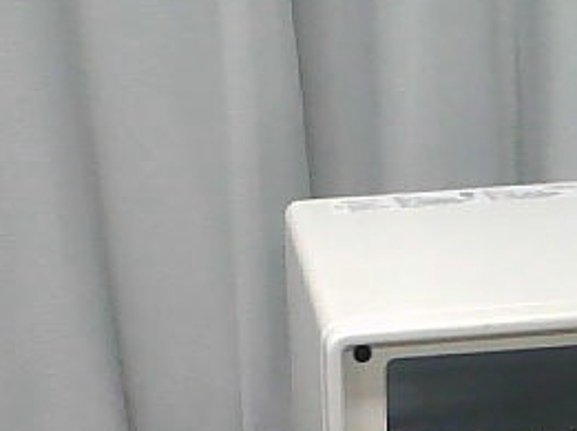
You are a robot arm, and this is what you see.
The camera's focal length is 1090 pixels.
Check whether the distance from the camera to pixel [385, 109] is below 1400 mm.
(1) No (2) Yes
(2) Yes
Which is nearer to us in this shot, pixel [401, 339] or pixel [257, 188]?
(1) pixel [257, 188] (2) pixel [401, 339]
(2) pixel [401, 339]
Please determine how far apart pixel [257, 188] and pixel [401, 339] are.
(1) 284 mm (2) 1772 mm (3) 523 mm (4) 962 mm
(1) 284 mm
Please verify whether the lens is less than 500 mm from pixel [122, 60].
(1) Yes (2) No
(2) No
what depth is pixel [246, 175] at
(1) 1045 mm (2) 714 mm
(2) 714 mm
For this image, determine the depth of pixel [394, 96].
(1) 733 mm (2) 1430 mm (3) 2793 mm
(1) 733 mm
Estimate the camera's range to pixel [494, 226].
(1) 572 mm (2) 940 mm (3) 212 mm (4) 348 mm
(1) 572 mm
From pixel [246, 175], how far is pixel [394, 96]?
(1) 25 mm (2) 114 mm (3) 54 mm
(2) 114 mm
